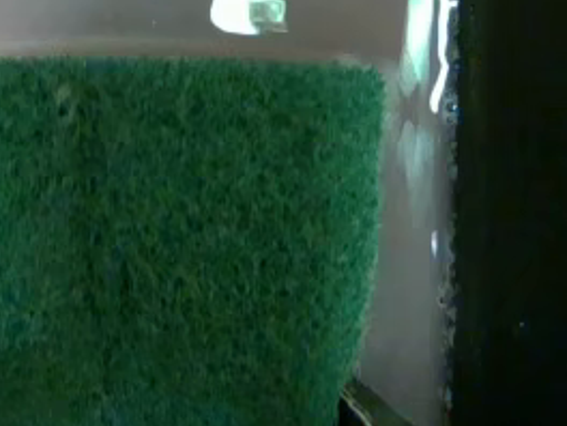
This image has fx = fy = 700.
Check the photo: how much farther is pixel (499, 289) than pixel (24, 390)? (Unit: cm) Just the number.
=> 2.8
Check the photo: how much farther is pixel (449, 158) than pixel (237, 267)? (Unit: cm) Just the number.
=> 3.1
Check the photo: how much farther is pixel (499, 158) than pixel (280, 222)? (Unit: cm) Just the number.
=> 2.3
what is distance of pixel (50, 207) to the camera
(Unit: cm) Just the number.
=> 7.5
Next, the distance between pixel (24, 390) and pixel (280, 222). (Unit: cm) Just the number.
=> 3.5
